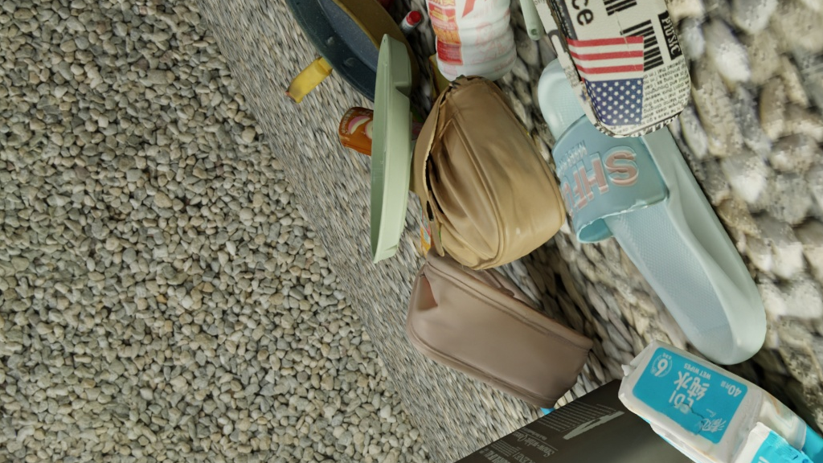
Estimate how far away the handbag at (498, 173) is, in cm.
63.6
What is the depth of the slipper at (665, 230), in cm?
51.9
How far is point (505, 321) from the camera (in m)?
0.789
